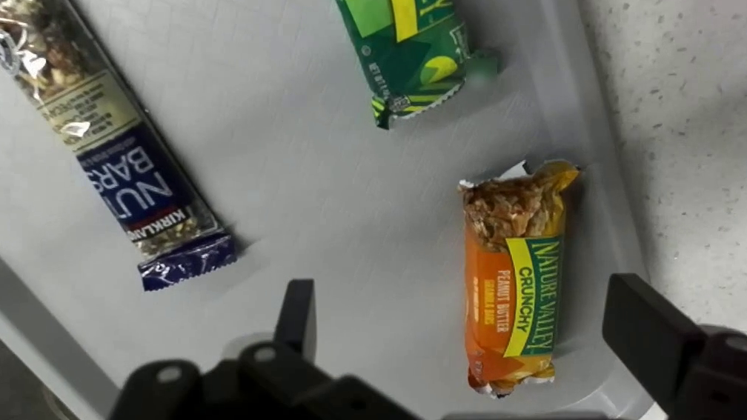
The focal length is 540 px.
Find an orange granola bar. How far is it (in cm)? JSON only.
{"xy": [514, 295], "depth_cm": 24.3}
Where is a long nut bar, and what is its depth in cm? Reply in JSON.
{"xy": [95, 117], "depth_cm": 21.5}
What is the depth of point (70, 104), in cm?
21.2
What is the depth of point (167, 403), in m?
0.097
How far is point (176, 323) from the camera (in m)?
0.287
